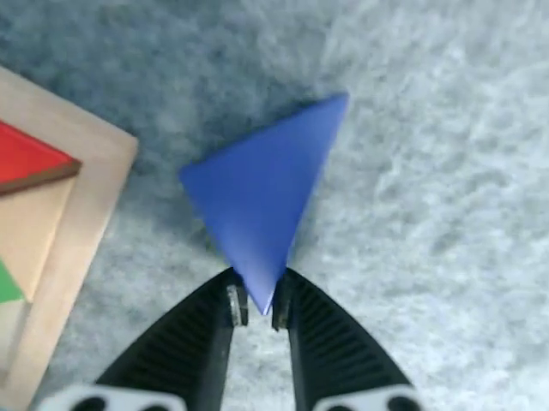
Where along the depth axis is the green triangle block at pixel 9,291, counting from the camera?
approximately 11.8 centimeters
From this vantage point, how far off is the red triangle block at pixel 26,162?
approximately 10.0 centimeters
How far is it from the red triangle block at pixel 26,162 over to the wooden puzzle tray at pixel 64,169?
approximately 0.9 centimeters
